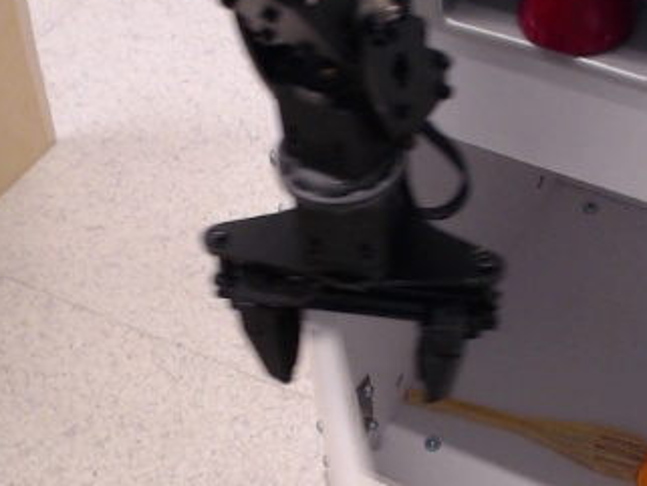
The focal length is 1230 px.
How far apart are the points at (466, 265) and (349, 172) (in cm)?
6.3
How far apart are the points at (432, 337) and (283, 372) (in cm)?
6.7
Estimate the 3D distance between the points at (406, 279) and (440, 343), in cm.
3.0
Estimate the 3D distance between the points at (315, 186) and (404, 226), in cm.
5.7
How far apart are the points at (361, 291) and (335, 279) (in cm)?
2.2
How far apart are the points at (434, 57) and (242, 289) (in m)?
0.114
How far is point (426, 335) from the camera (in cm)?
42.3
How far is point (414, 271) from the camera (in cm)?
41.2
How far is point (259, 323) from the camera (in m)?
0.433
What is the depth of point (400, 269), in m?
0.412
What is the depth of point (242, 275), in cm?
42.8
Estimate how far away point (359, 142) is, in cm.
35.8
